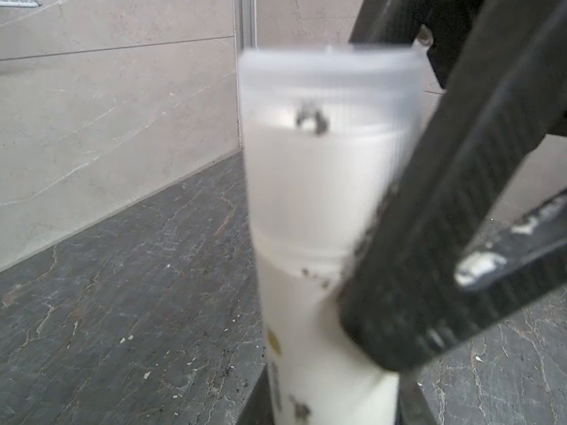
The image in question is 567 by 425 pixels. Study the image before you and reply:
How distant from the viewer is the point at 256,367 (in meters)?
0.37

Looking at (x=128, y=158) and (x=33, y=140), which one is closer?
(x=33, y=140)

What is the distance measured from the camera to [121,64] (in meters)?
0.57

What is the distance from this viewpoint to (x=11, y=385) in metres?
0.37

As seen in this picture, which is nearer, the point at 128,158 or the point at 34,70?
the point at 34,70

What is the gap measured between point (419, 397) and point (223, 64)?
762 millimetres

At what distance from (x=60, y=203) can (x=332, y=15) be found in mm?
548

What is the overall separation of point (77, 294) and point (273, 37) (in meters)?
0.57

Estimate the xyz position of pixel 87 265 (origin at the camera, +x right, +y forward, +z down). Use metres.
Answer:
(-0.247, 0.501, 0.060)

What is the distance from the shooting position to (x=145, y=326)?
0.42m

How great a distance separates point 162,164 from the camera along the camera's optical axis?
27.10 inches

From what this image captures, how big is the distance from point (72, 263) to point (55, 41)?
0.27m

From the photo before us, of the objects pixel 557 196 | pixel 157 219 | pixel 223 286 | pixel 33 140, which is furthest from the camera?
pixel 157 219

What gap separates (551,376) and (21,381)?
51.7 centimetres

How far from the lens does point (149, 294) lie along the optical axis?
0.45 metres

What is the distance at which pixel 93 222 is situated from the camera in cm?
59.4

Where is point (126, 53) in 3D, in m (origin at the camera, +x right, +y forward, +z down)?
(-0.241, 0.570, -0.236)

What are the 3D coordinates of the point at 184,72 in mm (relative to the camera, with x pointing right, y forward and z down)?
(-180, 672, -250)

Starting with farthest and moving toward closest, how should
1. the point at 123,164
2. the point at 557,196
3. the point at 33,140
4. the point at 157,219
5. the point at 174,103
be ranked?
the point at 174,103, the point at 123,164, the point at 157,219, the point at 33,140, the point at 557,196

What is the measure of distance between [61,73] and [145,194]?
227 millimetres

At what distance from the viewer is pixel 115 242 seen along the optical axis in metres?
0.54

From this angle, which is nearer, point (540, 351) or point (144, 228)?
point (540, 351)

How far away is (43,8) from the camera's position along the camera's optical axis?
0.47 m
